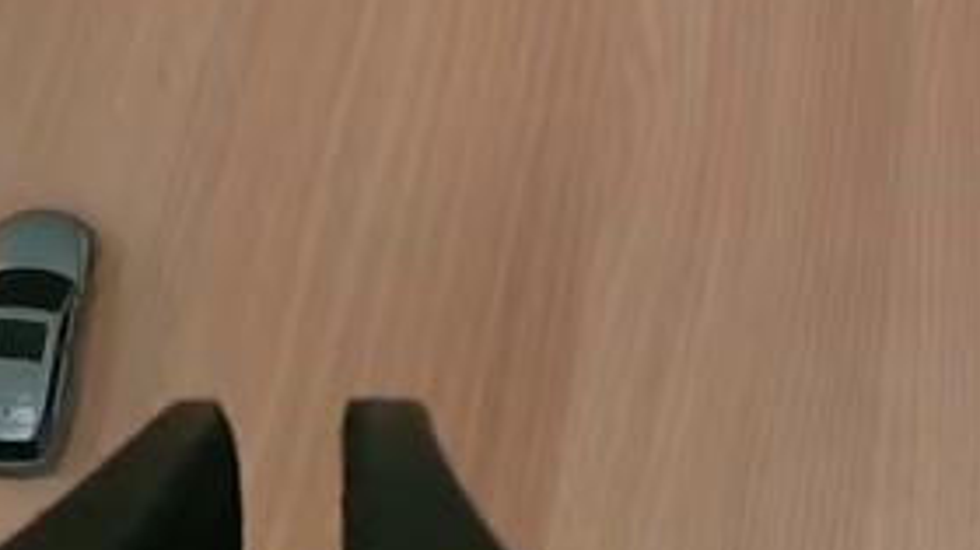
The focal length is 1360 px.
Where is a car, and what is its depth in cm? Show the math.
Location: (43, 246)
Edges: (5, 471), (44, 212)
Size in the image = √((44 − 5)² + (471 − 212)²) = 262 px
Physical size ≈ 6.6 cm
Depth = focal length × physical size ÷ size in the image = 1360 × 6.6 ÷ 262 = 34.3 cm
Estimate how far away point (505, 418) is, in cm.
36.0
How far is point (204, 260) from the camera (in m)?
0.369
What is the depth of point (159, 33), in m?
0.390
